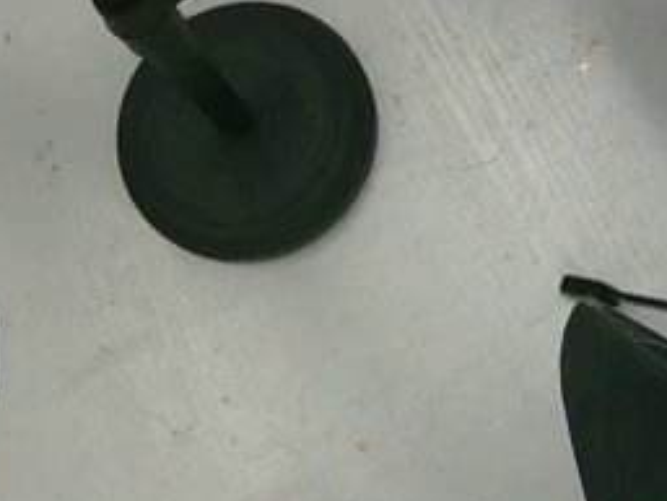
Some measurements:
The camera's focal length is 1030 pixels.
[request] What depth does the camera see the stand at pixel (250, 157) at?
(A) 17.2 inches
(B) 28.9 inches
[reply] (A)
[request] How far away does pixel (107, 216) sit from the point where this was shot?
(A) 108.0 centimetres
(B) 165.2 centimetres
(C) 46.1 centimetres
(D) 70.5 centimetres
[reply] (C)
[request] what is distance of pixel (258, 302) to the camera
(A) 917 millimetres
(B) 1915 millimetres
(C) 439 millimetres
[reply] (C)
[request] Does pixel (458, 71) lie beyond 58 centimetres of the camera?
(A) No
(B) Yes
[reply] (A)
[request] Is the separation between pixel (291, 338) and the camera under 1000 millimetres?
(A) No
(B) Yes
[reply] (B)
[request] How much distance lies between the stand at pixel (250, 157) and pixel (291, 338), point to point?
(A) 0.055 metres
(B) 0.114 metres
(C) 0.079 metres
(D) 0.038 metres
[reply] (C)
